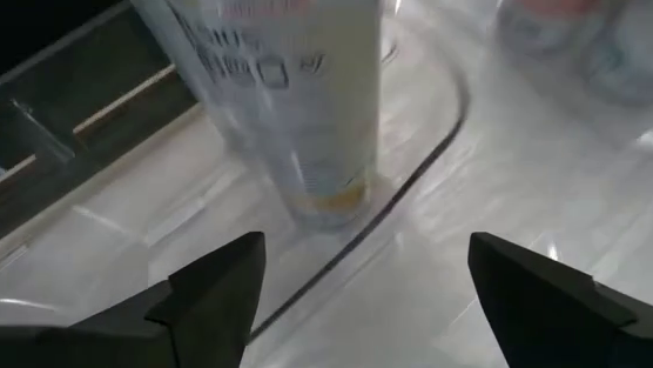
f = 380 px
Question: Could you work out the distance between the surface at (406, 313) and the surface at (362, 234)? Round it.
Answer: about 5 centimeters

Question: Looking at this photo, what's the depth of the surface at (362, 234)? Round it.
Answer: about 21 centimeters

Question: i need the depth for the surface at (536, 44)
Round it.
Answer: about 24 centimeters

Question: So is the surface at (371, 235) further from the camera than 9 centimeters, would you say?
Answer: yes

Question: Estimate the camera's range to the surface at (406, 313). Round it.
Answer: about 19 centimeters

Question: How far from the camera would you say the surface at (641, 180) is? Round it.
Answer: about 21 centimeters

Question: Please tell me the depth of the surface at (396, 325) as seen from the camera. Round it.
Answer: about 19 centimeters

